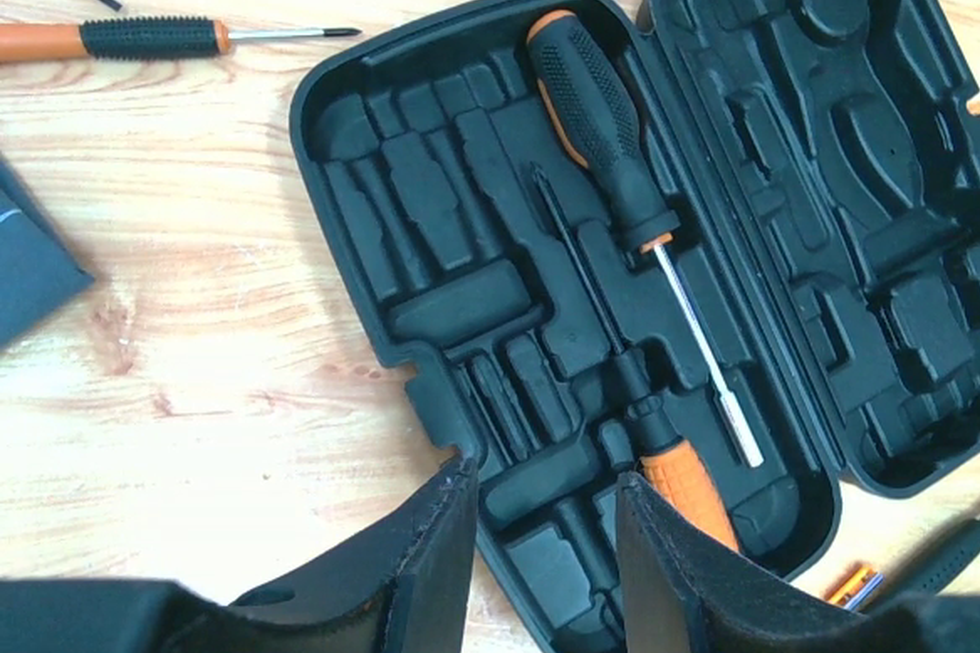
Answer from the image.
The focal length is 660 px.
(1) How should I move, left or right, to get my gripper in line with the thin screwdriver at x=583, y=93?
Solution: right
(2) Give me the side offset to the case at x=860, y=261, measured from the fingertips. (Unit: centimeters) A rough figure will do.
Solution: right 14 cm
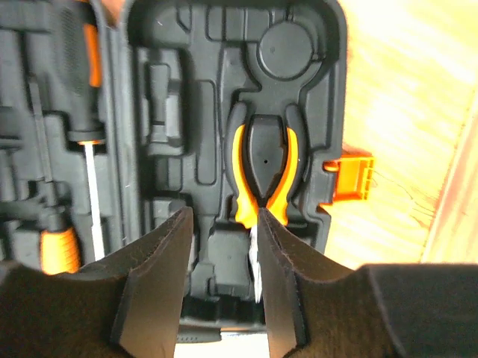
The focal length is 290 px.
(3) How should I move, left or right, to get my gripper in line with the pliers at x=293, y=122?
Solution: right
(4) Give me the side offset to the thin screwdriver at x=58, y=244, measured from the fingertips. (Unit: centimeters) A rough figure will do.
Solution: left 14 cm
